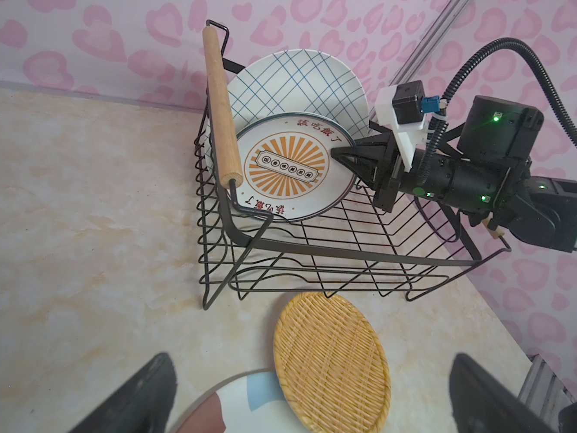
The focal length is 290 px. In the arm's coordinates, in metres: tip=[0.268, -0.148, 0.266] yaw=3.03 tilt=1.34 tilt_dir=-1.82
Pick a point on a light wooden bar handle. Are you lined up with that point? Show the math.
Light wooden bar handle: pixel (222, 106)
Spot straight below the gripper: below the image
Offset right in the image ≈ -0.059 m
Offset up in the image ≈ 0.219 m
Image right, in the arm's axes = (cos(yaw), sin(yaw)) = (cos(3.03), sin(3.03)) = (-0.994, 0.111)
Image up, in the arm's axes = (-sin(yaw), cos(yaw)) = (-0.111, -0.994)
Move = offset right × image right + offset up × image up = -0.059 × (-0.994, 0.111) + 0.219 × (-0.111, -0.994) = (0.034, -0.224) m
Target = tip + move = (0.268, -0.148) + (0.034, -0.224) = (0.302, -0.372) m
Distance to move = √(0.034² + (-0.224)²) = 0.227 m
Lined up (within 0.02 m)? 0.227 ≥ 0.02, so no
